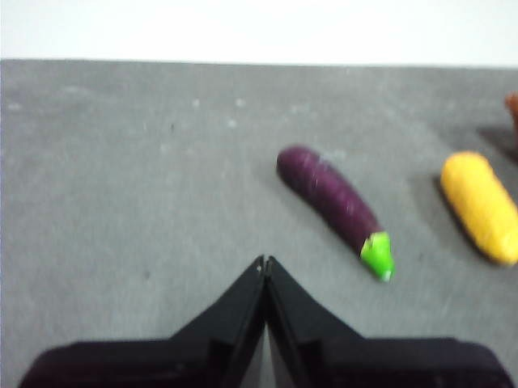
From the camera's viewpoint, on which side of the eggplant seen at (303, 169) is the corn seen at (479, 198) located: left or right?
a: left
b: right
b: right
If you rotated the image a half turn, which side of the corn would the eggplant be on, left or right?
a: right
b: left
a: right
